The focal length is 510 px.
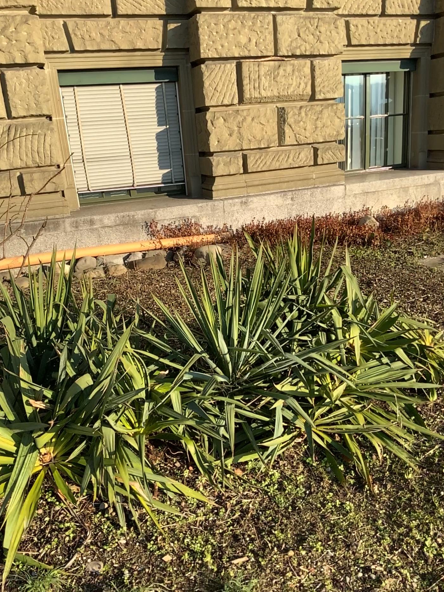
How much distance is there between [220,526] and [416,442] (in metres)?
0.97

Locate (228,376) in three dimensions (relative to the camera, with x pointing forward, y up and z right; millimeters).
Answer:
(2403, -381, 29)

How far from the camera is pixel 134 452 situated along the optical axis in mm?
2158

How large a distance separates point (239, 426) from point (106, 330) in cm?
80

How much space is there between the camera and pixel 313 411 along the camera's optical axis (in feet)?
7.76

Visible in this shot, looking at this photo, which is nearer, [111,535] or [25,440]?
[111,535]

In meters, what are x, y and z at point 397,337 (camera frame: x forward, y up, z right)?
(2.84, -0.24, 0.98)

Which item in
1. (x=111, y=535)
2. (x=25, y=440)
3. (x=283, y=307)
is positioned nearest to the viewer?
(x=111, y=535)

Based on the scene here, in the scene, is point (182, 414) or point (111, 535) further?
point (182, 414)

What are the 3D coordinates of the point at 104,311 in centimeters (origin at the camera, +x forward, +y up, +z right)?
(212, -7, -50)

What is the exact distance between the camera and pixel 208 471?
85.3 inches

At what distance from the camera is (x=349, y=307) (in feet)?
8.55

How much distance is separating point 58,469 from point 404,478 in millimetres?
1409

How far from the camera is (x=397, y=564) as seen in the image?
5.75 ft

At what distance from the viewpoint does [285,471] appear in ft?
7.10

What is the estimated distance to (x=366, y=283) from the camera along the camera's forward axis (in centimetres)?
426

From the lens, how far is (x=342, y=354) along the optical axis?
2.46 meters

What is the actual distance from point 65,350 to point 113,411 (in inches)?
14.1

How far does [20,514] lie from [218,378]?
0.94 meters

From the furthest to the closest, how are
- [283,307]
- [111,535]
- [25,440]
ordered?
[283,307] → [25,440] → [111,535]

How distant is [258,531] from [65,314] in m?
1.23

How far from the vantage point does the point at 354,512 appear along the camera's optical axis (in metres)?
1.97

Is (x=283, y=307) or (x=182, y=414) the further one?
(x=283, y=307)
